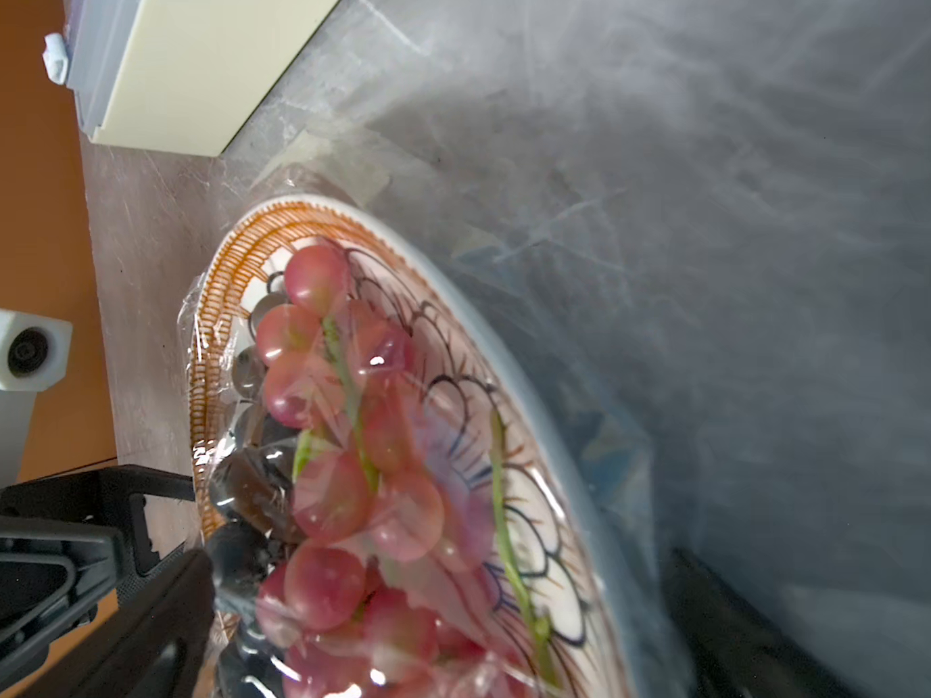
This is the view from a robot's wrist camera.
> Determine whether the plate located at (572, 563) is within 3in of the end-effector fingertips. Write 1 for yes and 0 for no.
1
